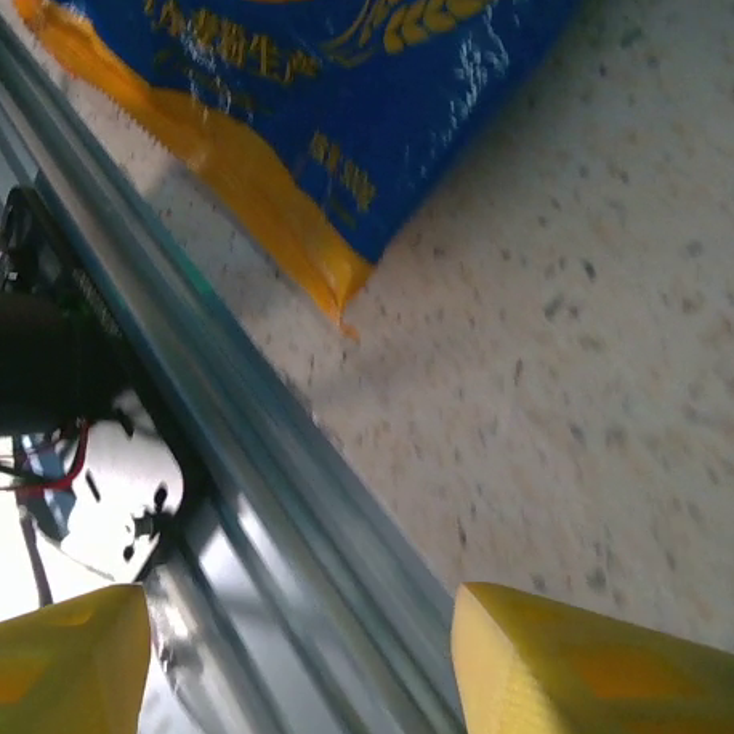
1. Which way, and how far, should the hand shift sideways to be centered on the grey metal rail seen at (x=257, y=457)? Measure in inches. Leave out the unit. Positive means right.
-0.5
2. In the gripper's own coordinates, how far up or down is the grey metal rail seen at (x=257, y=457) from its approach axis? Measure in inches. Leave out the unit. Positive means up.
-1.7
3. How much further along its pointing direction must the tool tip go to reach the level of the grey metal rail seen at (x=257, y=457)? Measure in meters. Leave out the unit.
0.108
